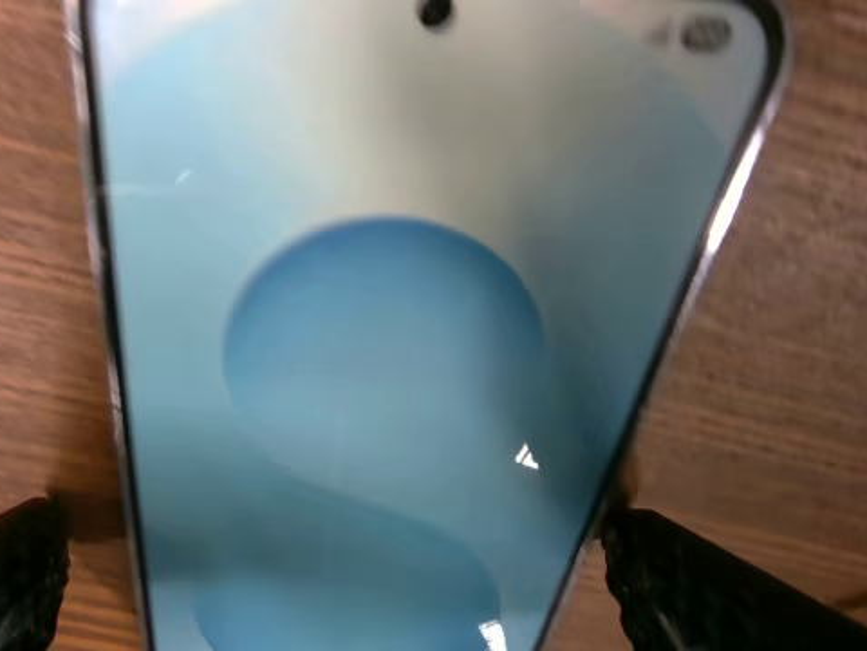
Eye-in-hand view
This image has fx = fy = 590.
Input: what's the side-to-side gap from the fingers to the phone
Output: That's 9 mm to the right.
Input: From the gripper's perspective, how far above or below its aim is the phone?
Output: Target offset 57 mm up.
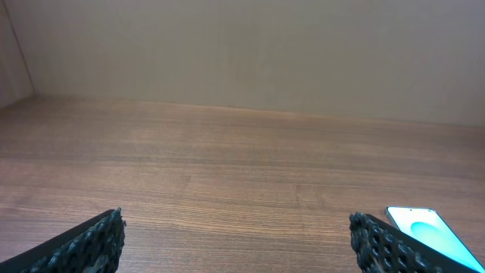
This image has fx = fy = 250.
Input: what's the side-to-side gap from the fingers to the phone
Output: That's 236 mm to the right.
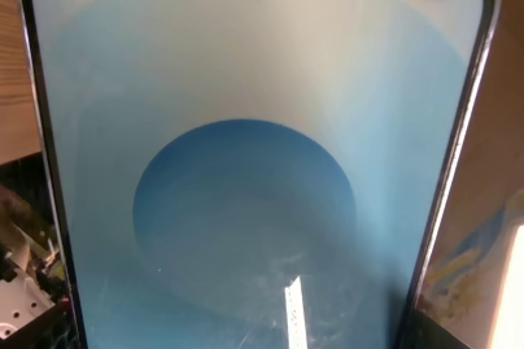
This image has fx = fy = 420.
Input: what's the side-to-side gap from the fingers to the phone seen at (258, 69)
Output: That's 4 mm to the right.
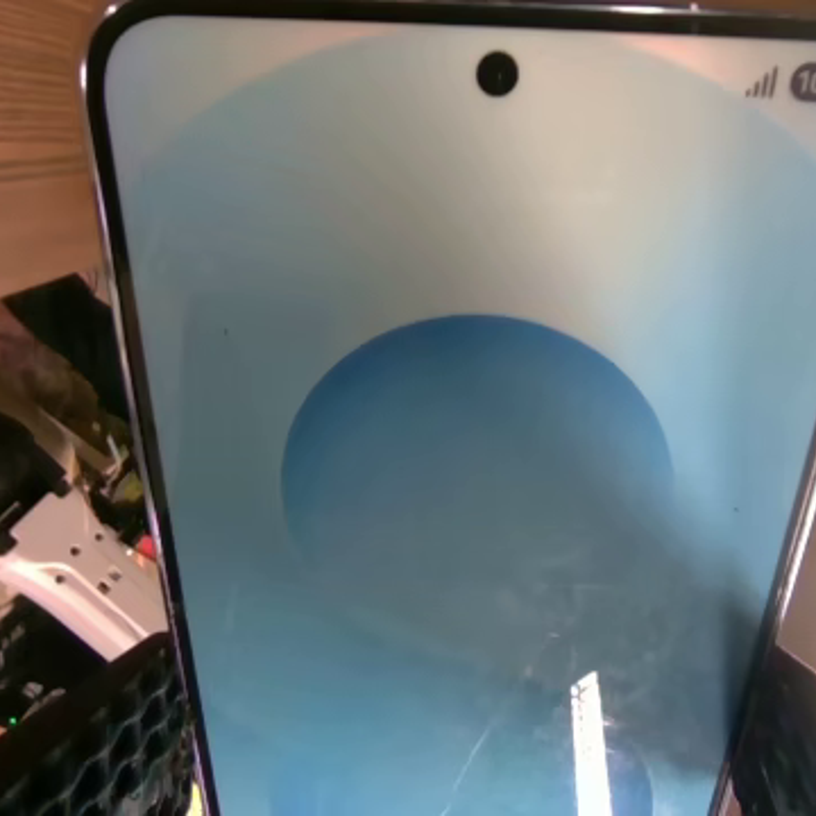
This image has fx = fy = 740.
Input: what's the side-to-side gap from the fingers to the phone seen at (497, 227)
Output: That's 3 mm to the right.
